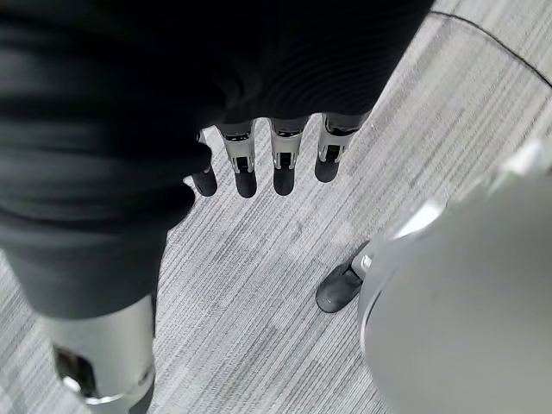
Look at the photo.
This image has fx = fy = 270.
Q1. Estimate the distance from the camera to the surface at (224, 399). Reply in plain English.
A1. Looks like 0.542 meters.

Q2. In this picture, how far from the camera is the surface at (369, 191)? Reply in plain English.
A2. Looks like 0.547 meters.

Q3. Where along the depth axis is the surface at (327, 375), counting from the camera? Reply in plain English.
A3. Roughly 0.541 meters from the viewpoint.

